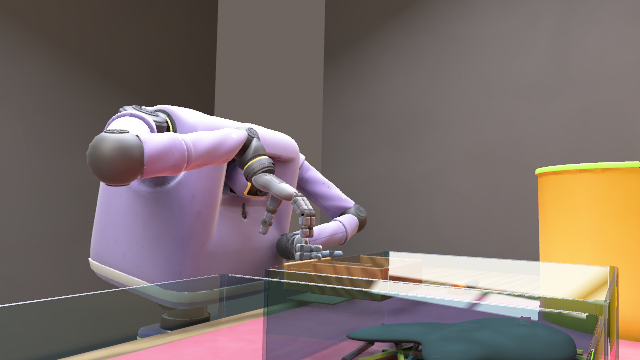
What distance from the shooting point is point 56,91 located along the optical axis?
2.221 metres

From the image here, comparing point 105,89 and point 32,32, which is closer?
point 32,32

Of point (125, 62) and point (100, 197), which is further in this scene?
point (125, 62)

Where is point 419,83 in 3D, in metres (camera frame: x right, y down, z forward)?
(0.449, -0.436, 2.377)

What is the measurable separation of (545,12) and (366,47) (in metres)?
0.797

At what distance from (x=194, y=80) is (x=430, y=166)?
141.6cm

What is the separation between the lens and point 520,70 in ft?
7.076

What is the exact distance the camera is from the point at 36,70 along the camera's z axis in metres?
2.147

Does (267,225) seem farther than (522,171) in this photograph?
No

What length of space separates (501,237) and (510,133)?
16.87 inches

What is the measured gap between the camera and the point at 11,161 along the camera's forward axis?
2.057m

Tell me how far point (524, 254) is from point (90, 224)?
1.866 m

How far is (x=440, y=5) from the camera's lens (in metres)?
2.348

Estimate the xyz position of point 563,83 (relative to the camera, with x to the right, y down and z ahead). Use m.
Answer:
(0.958, -0.380, 2.071)

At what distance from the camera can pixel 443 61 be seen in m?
2.325

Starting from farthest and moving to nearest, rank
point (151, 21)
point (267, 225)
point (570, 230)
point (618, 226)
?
1. point (151, 21)
2. point (267, 225)
3. point (570, 230)
4. point (618, 226)

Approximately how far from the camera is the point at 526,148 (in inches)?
83.74

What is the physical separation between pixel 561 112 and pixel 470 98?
36.7 cm

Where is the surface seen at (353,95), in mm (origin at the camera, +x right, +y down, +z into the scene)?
(162, -409, 2545)

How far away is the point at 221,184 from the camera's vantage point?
1.203 m

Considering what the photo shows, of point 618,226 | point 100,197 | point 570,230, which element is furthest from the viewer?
point 100,197

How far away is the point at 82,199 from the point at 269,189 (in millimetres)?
1610

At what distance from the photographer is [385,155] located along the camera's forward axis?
244.1cm
